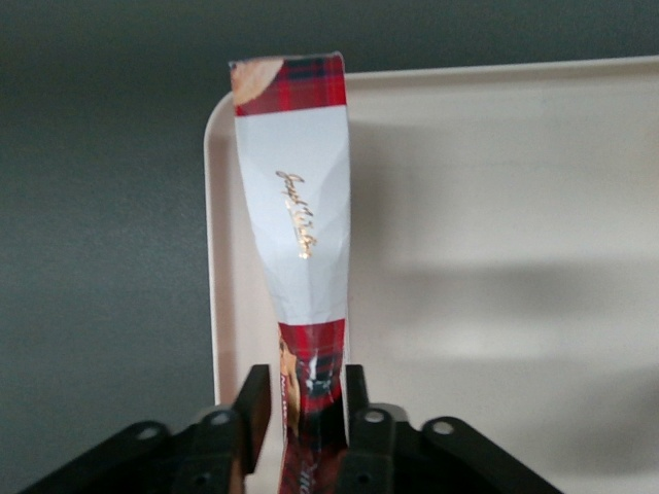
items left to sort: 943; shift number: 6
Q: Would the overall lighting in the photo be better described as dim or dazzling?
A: Dim
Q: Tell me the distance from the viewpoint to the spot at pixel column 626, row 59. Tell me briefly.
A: 8.0 inches or so.
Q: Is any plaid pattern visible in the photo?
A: Yes, a plaid pattern is visible.
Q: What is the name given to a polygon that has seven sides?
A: A heptagon
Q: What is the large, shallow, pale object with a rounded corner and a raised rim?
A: Tray
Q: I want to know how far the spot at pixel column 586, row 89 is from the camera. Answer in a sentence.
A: I'd estimate 8.2 inches.
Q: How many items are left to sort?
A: There are 943 items left to sort.
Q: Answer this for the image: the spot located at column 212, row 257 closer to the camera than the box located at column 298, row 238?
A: No
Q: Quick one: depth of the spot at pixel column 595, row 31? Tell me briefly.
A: Looks like 8.2 inches.
